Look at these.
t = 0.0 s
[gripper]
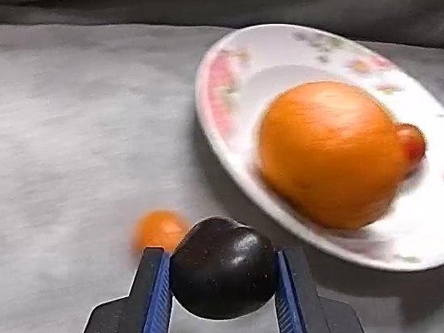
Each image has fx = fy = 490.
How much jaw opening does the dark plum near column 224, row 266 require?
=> 26 mm, roughly.
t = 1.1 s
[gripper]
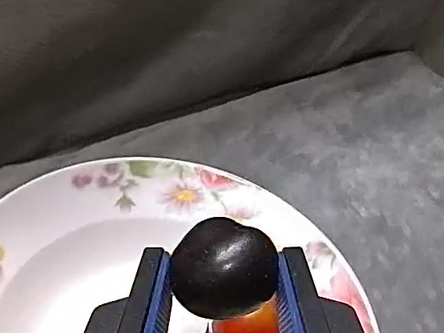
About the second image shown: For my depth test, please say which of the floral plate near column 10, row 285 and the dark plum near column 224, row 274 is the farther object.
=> The floral plate is further.
